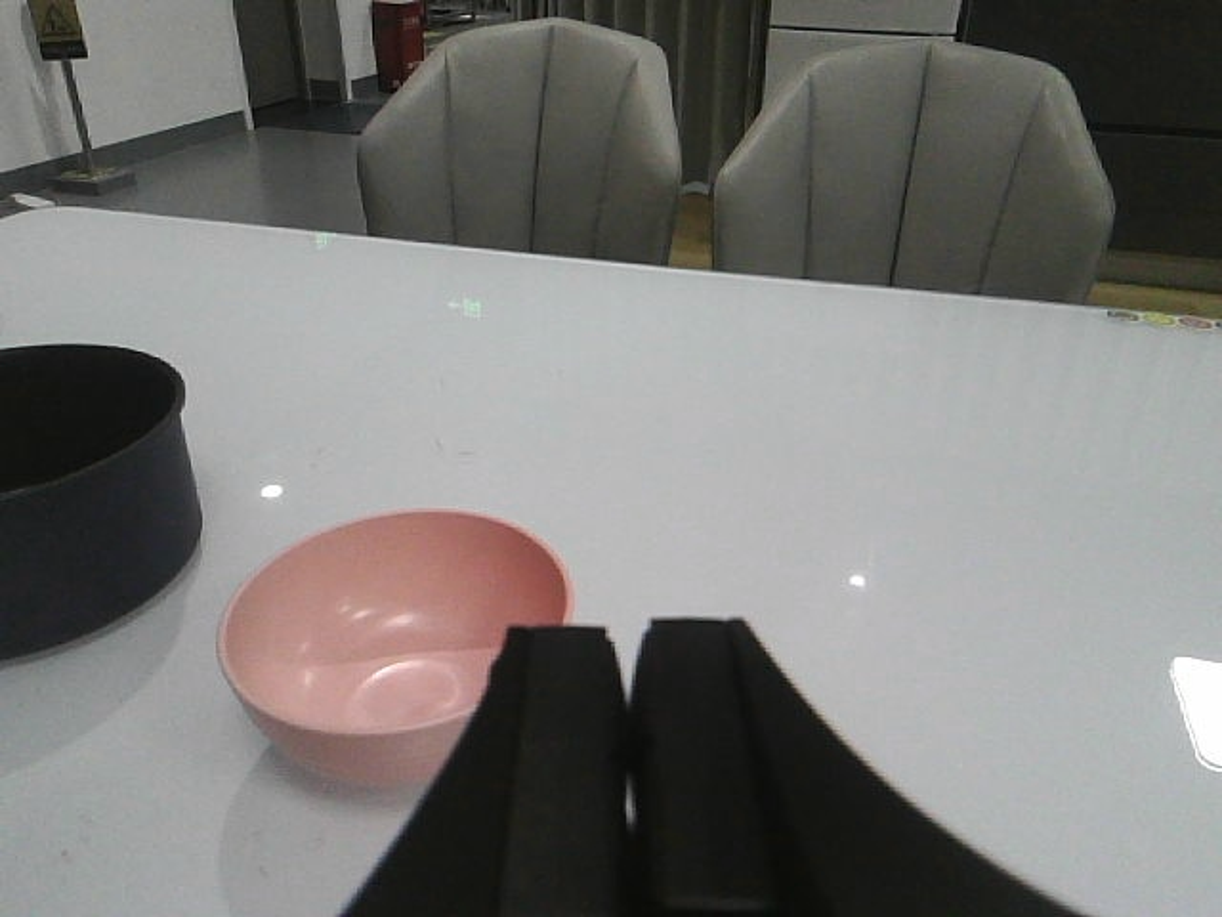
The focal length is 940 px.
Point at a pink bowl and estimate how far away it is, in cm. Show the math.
Pixel: (358, 644)
Edges: (279, 748), (480, 515)
Apparent span = sqrt((480 - 279)^2 + (748 - 515)^2) = 308 px
Physical span: about 12.9 cm
Depth = focal length * physical span / apparent span = 940 * 12.9 / 308 = 39.4 cm
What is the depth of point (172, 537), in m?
0.46
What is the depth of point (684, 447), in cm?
59.6
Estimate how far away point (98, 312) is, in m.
0.79
